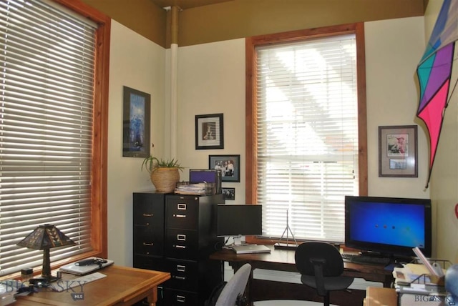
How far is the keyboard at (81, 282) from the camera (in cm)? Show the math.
Edge pixels: (50, 288), (106, 275)
Real size ≈ 37.3 cm
Size in the image = √((106 - 50)² + (288 - 275)²) = 57 px
Focal length ≈ 340 px
Depth = focal length · real size / size in the image = 340 · 37.3 / 57 = 222.5 cm
